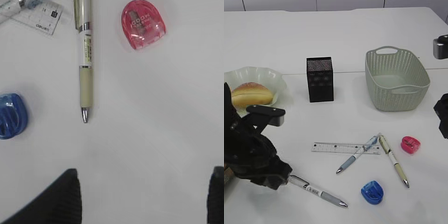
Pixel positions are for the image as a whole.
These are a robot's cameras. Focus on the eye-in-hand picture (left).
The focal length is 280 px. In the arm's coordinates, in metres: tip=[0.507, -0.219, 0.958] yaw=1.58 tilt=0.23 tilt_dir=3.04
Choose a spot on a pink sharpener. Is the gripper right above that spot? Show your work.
Pink sharpener: at (143, 23)
Where the gripper would land: (136, 108)
Error right in the picture ≈ 0.007 m
Error up in the picture ≈ 0.081 m
Picture right, in the arm's axes = (cos(yaw), sin(yaw)) = (cos(1.58), sin(1.58)) = (-0.009, 1.000)
Picture up, in the arm's axes = (-sin(yaw), cos(yaw)) = (-1.000, -0.009)
Move = error right · picture right + error up · picture up = 0.007 · (-0.009, 1.000) + 0.081 · (-1.000, -0.009) = (-0.081, 0.006) m
Goal = tip + move = (0.507, -0.219) + (-0.081, 0.006) = (0.426, -0.213) m
Distance to move = √((-0.081)² + 0.006²) = 0.081 m
Lined up (within 0.02 m)? 0.081 ≥ 0.02, so no
